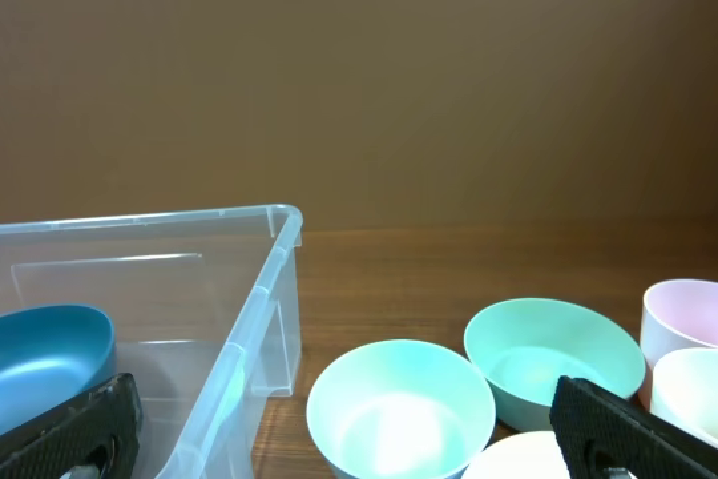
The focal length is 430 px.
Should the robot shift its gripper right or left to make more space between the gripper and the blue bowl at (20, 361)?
right
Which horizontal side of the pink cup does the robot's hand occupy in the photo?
left
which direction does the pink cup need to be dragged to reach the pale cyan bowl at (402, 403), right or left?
left
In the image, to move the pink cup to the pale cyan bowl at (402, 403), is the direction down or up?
down
